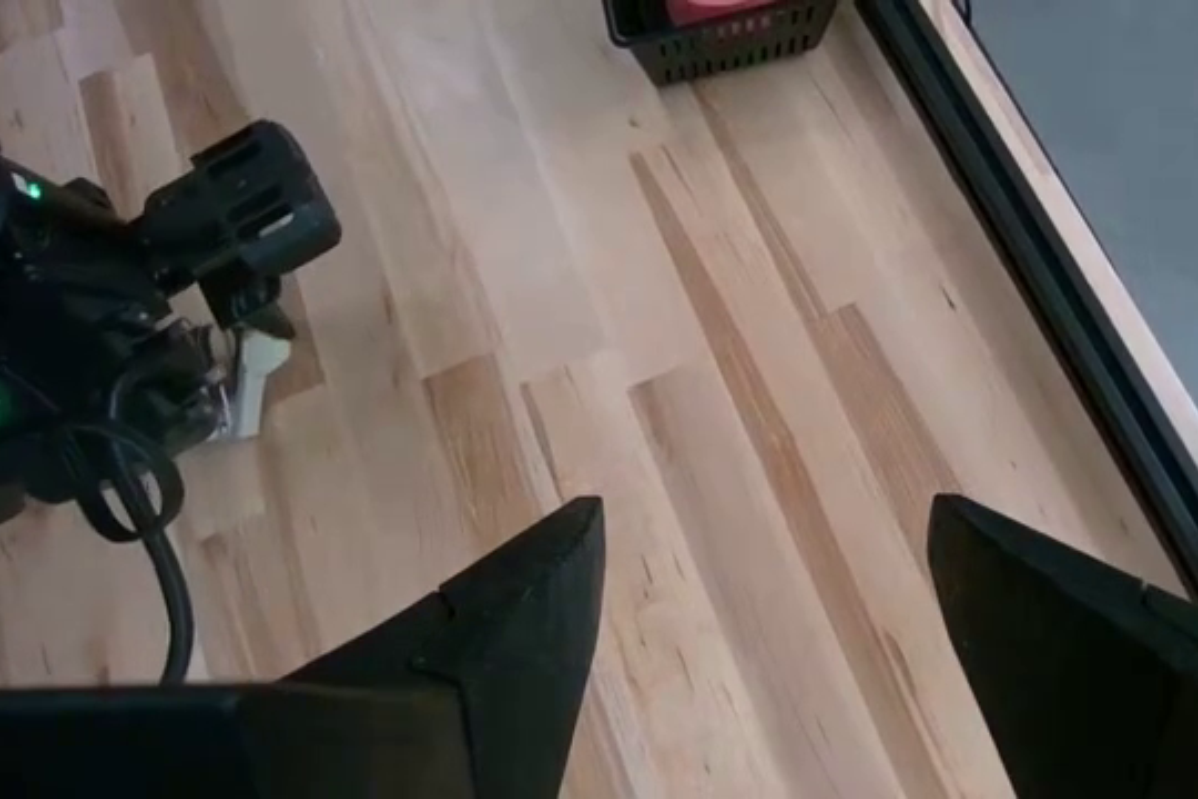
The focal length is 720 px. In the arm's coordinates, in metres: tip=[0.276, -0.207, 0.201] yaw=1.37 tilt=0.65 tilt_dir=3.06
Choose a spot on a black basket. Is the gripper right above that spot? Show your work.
Black basket: pixel (773, 32)
Spot straight below the gripper: (776, 578)
Error right in the image ~ 0.005 m
Error up in the image ~ 0.250 m
Image right, in the arm's axes = (cos(yaw), sin(yaw)) = (cos(1.37), sin(1.37)) = (0.199, 0.980)
Image up, in the arm's axes = (-sin(yaw), cos(yaw)) = (-0.980, 0.199)
Move = error right * image right + error up * image up = 0.005 * (0.199, 0.980) + 0.250 * (-0.980, 0.199) = (-0.244, 0.055) m
Target = tip + move = (0.276, -0.207) + (-0.244, 0.055) = (0.032, -0.152) m
Distance to move = sqrt((-0.244)**2 + 0.055**2) = 0.250 m
Lined up (within 0.02 m)? 0.250 >= 0.02, so no
